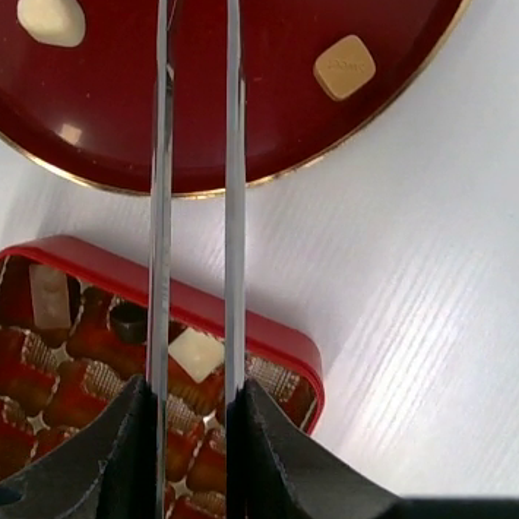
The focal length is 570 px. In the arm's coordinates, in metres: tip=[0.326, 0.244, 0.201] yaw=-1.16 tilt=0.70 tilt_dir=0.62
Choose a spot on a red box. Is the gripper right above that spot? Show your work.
Red box: at (65, 372)
Spot straight below the gripper: (255, 288)
Gap right in the image ~ -0.102 m
Gap up in the image ~ -0.045 m
Image right, in the arm's axes = (cos(yaw), sin(yaw)) = (cos(-1.16), sin(-1.16)) = (0.399, -0.917)
Image up, in the arm's axes = (-sin(yaw), cos(yaw)) = (0.917, 0.399)
Move = gap right * image right + gap up * image up = -0.102 * (0.399, -0.917) + (-0.045) * (0.917, 0.399) = (-0.082, 0.076) m
Goal = tip + move = (0.326, 0.244) + (-0.082, 0.076) = (0.244, 0.320) m
Length of the move = sqrt((-0.082)**2 + 0.076**2) = 0.112 m
Lined up (within 0.02 m)? 0.112 >= 0.02, so no
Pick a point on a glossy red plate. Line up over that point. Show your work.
Glossy red plate: at (72, 105)
Spot straight below the gripper: (255, 288)
Gap right in the image ~ -0.102 m
Gap up in the image ~ 0.099 m
Image right, in the arm's axes = (cos(yaw), sin(yaw)) = (cos(-1.16), sin(-1.16)) = (0.399, -0.917)
Image up, in the arm's axes = (-sin(yaw), cos(yaw)) = (0.917, 0.399)
Move = gap right * image right + gap up * image up = -0.102 * (0.399, -0.917) + 0.099 * (0.917, 0.399) = (0.050, 0.133) m
Goal = tip + move = (0.326, 0.244) + (0.050, 0.133) = (0.376, 0.377) m
Length of the move = sqrt(0.050**2 + 0.133**2) = 0.142 m
Lined up already (within 0.02 m)? 0.142 >= 0.02, so no
